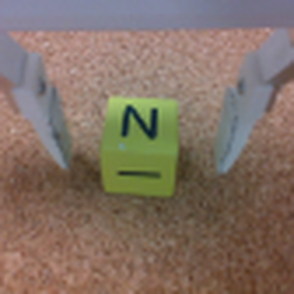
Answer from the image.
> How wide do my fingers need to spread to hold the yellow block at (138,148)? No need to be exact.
3 cm.
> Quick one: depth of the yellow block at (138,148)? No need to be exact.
16 cm.
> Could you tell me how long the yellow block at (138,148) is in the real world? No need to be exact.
5 cm.
